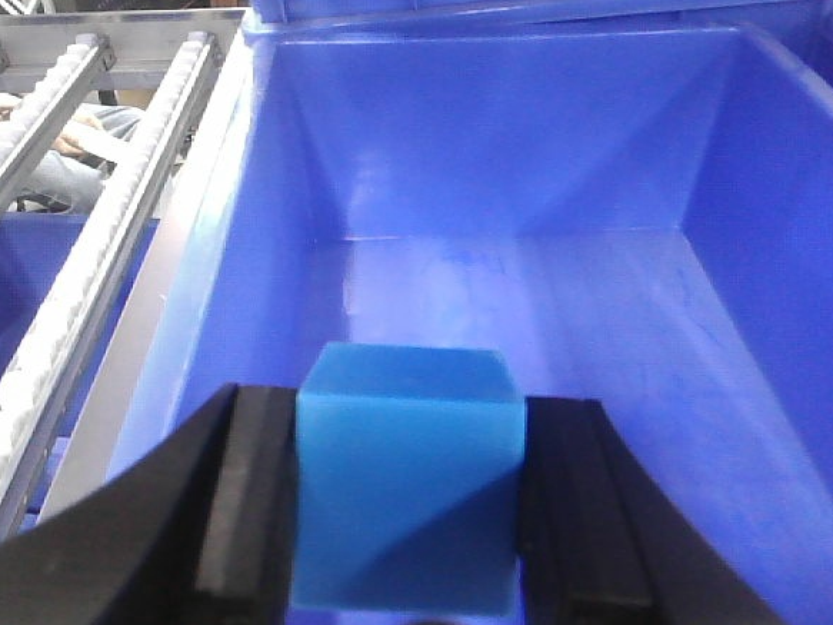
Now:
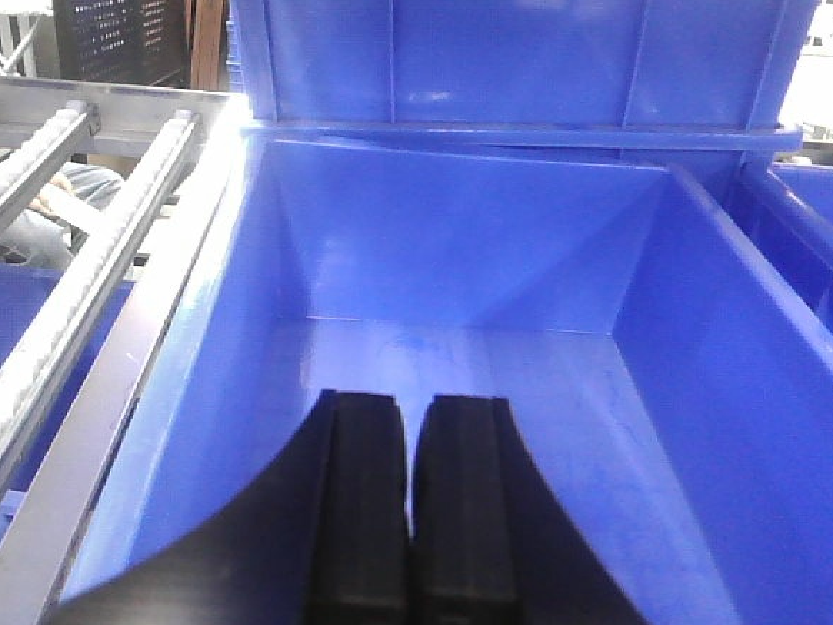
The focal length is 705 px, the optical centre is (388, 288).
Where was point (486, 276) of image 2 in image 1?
[535, 176]
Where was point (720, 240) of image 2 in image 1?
[811, 104]
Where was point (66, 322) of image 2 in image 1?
[96, 266]
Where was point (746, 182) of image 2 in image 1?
[832, 35]
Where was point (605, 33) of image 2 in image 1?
out of view
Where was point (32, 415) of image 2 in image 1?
[71, 365]
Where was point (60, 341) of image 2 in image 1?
[92, 286]
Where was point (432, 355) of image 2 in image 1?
[481, 268]
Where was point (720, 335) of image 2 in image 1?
[815, 215]
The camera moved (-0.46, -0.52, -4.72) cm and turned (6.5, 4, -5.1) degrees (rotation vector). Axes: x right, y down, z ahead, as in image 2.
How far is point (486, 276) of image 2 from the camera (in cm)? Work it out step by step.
Match in image 1: (535, 176)
Lens distortion: small
Corrected for the turn = (535, 176) rotated by (-6.5, -4, 5.1) degrees = (489, 269)
Parallax in y = 269 - 276 = -7 px, too small to triangulate
Estimated depth: about 61.1 cm
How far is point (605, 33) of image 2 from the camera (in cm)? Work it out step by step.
Match in image 1: out of view, so can't triangulate
Estimated depth: about 54.3 cm
